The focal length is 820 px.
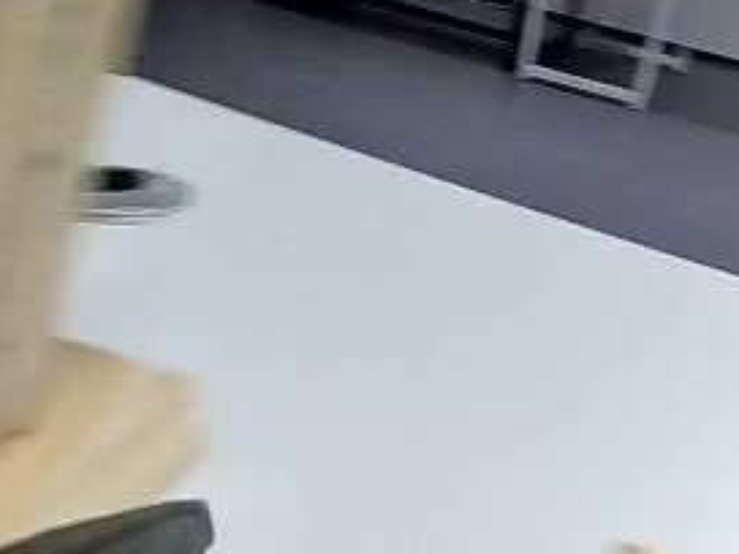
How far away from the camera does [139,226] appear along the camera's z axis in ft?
1.13

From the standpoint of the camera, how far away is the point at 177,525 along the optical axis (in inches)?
3.83

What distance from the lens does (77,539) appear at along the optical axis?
0.266 feet

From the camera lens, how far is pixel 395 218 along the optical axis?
370 mm

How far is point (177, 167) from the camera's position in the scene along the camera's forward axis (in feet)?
1.30

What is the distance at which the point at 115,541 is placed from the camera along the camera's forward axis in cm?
8.4
